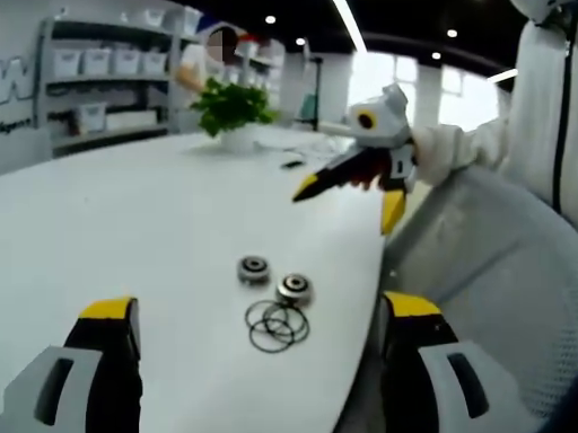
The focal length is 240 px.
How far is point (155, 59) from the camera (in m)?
2.045
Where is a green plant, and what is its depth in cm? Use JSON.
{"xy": [228, 107], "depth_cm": 87.8}
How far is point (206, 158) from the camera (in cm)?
86.9
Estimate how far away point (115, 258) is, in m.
0.286
